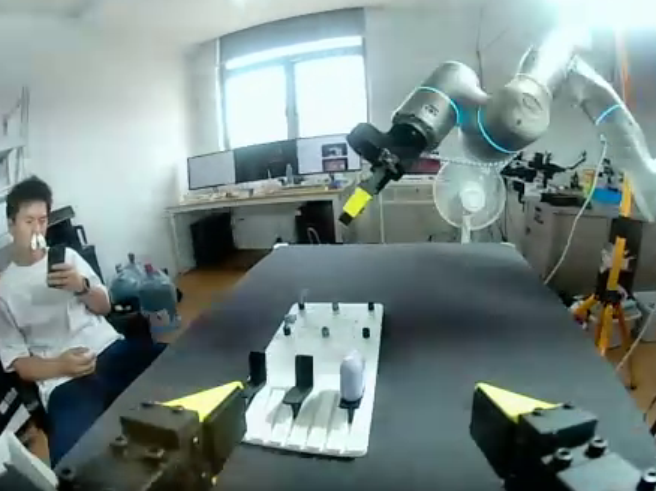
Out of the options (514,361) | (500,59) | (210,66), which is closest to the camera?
(514,361)

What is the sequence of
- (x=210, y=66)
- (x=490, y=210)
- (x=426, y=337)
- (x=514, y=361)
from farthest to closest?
1. (x=210, y=66)
2. (x=490, y=210)
3. (x=426, y=337)
4. (x=514, y=361)

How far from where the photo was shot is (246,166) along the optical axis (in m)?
2.85

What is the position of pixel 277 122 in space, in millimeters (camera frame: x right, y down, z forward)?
(-538, -1294, 3100)

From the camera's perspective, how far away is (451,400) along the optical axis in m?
0.30

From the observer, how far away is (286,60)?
286.7 cm

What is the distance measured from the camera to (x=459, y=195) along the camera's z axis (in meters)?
1.30

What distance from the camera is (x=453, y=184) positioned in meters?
1.31

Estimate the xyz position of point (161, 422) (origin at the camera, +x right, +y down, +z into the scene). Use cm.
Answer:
(-4.4, 4.3, 6.3)

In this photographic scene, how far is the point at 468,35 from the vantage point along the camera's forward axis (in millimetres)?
2280

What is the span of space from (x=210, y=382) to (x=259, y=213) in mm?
3033

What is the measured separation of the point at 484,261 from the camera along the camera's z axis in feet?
2.23

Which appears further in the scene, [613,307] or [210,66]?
[210,66]

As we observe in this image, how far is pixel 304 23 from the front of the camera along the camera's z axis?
2617 millimetres

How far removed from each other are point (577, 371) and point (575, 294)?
5.142ft

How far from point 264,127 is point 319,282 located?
290.0 centimetres

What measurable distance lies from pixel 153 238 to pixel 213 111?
1.50 metres

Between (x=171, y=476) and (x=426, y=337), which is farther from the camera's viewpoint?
(x=426, y=337)

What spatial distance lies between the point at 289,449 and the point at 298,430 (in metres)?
0.02

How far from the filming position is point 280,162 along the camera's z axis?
2770 mm

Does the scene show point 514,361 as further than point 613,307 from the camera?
No

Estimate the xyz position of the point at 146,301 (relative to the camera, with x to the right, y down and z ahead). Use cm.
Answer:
(-126.3, 35.5, 189.2)

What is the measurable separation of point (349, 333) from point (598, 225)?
67.22 inches
